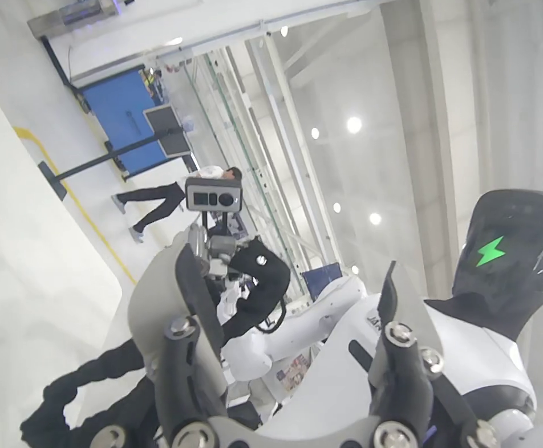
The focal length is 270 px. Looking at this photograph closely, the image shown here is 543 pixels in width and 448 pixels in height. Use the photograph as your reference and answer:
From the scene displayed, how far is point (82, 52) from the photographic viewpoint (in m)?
3.990

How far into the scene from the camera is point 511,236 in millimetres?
406

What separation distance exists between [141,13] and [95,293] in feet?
15.470

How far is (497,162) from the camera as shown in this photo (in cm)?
376.3

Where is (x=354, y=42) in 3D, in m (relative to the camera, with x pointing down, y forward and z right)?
(-2.898, 4.536, 1.324)

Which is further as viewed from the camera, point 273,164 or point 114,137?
point 273,164

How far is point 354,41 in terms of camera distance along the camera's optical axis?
4530 mm

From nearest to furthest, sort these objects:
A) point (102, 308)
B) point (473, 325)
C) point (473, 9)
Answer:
point (473, 325) → point (102, 308) → point (473, 9)

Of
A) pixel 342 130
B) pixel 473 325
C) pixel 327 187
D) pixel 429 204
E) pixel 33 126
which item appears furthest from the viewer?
pixel 327 187

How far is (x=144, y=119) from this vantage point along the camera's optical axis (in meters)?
4.467

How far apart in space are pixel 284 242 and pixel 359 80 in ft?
11.770

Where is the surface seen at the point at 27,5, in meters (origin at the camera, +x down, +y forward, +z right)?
(-2.691, 3.546, -2.992)

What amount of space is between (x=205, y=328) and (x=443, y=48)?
4838 mm

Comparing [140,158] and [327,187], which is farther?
[327,187]

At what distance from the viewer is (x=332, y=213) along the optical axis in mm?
6200

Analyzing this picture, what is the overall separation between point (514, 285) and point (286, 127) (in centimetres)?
562.6

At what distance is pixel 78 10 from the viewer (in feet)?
12.351

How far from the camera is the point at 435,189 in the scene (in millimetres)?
4456

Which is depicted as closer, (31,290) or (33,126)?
(31,290)

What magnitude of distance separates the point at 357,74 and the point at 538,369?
5.245 m

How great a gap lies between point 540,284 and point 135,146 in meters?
2.791

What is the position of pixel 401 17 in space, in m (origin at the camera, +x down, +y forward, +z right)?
(-3.044, 4.088, 1.894)

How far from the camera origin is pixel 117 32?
4012mm
